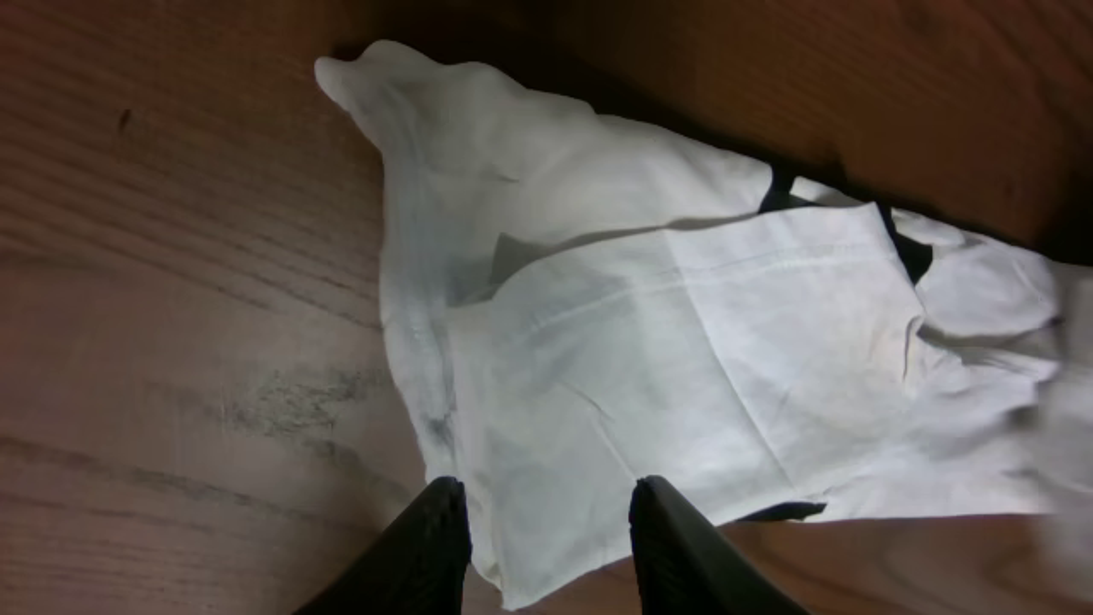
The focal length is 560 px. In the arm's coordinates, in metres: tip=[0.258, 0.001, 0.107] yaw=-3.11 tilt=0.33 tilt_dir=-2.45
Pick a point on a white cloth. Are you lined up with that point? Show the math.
White cloth: at (639, 330)
Spot straight below the gripper: (469, 332)
Offset right in the image ≈ 0.062 m
Offset up in the image ≈ -0.003 m
Image right, in the arm's axes = (cos(yaw), sin(yaw)) = (cos(-3.11), sin(-3.11)) = (-1.000, -0.032)
Image up, in the arm's axes = (-sin(yaw), cos(yaw)) = (0.032, -1.000)
Move = offset right × image right + offset up × image up = 0.062 × (-1.000, -0.032) + (-0.003) × (0.032, -1.000) = (-0.062, 0.001) m
Target = tip + move = (0.258, 0.001) + (-0.062, 0.001) = (0.196, 0.002) m
Distance to move = √((-0.062)² + 0.001²) = 0.062 m
Lined up (within 0.02 m)? 0.062 ≥ 0.02, so no
